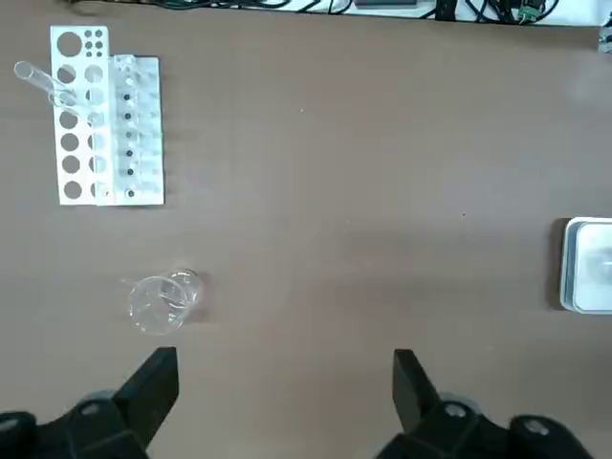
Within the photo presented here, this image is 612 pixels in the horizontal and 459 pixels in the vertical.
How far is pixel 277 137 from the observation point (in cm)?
57.3

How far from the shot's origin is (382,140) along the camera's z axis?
1.898 ft

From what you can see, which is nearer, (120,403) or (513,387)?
(120,403)

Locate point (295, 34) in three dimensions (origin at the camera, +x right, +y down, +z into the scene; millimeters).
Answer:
(-19, -307, 566)

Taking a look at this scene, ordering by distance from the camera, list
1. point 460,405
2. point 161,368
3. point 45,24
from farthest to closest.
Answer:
point 45,24 > point 161,368 > point 460,405

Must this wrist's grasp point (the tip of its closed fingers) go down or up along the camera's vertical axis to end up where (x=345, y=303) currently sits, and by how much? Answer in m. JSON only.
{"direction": "down", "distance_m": 0.059}

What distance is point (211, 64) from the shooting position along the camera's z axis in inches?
22.19

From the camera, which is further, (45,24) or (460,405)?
(45,24)

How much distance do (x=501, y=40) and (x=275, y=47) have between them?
0.353 metres

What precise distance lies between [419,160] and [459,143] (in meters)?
0.069

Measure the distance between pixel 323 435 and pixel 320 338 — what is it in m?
0.161

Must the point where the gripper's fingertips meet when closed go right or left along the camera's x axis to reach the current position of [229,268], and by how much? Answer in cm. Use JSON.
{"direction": "left", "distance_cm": 11.3}

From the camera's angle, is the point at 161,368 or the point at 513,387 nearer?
the point at 161,368

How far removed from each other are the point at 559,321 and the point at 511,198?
220mm

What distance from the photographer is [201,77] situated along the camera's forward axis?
0.564 metres

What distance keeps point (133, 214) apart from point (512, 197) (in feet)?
1.961

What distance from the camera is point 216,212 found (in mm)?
576

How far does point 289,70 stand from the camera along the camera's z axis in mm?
568

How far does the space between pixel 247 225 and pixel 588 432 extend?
2.165 ft

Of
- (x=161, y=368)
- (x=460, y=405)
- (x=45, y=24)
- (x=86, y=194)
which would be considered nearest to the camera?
(x=460, y=405)

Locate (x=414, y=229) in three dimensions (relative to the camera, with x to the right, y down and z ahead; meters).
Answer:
(0.169, -0.009, 0.587)

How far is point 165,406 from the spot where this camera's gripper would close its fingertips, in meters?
0.050

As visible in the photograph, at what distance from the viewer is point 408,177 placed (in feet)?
1.912

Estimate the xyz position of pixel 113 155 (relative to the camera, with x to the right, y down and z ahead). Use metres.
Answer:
(-0.256, -0.105, 0.486)

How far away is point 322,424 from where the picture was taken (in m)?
0.599

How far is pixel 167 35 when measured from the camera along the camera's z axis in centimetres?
55.9

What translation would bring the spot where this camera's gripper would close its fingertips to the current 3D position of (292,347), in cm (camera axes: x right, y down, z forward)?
(-1.6, 12.9, 43.5)
